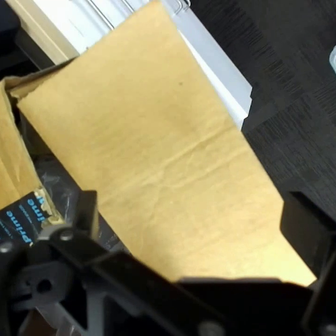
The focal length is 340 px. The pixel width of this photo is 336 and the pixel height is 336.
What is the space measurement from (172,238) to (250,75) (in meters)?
1.181

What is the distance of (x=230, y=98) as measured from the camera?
95.6 centimetres

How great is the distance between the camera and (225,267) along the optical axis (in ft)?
0.887

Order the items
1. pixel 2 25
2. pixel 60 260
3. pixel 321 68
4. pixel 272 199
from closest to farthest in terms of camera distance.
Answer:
pixel 60 260, pixel 272 199, pixel 2 25, pixel 321 68

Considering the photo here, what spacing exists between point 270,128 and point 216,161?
1.231 metres

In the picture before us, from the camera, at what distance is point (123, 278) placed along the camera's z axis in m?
0.086

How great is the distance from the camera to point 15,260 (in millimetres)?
96

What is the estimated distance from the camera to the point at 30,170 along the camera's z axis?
245 mm

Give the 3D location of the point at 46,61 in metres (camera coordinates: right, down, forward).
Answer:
(-0.178, -0.157, 0.487)

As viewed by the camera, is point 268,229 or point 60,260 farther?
point 268,229

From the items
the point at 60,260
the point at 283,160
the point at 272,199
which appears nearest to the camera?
the point at 60,260

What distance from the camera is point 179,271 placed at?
10.78 inches

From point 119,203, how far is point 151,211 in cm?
2.5

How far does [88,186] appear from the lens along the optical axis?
25.2 cm

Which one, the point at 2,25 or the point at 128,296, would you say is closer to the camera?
the point at 128,296

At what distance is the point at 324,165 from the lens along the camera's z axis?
1.423m

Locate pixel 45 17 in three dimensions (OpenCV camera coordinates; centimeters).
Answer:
(-18.7, -23.1, 50.8)

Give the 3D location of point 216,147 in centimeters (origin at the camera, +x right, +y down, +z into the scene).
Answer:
(3.2, -1.4, 23.9)

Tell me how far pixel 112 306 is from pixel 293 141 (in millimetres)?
1410

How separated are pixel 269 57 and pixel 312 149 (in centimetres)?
39.6

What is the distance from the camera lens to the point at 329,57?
1244 millimetres

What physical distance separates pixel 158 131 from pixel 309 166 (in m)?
1.329

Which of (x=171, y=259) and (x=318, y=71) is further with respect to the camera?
(x=318, y=71)
